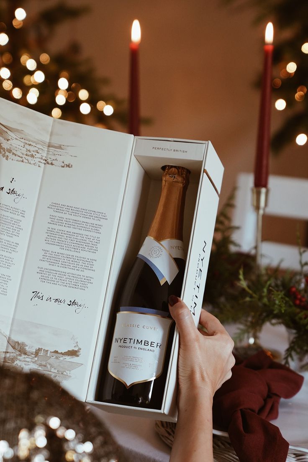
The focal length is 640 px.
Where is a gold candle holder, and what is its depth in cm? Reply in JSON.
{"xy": [260, 212], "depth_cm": 103.2}
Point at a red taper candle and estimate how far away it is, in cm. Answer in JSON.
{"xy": [264, 114], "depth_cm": 101.3}
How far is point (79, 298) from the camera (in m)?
0.756
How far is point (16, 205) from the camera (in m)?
0.761
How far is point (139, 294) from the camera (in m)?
0.830
